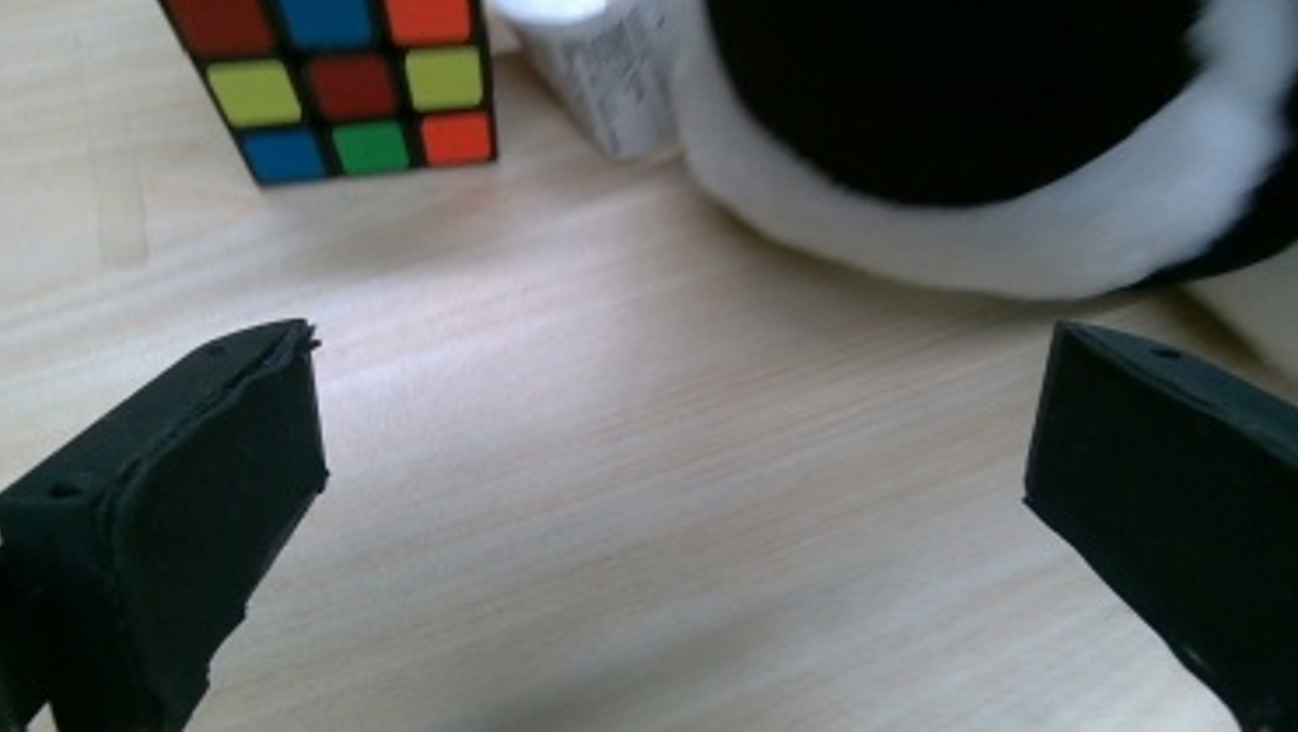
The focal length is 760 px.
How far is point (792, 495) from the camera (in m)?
0.147
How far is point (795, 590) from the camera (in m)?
0.139
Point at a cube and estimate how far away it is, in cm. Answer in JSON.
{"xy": [320, 36], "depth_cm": 14.2}
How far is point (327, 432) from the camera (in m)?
0.148
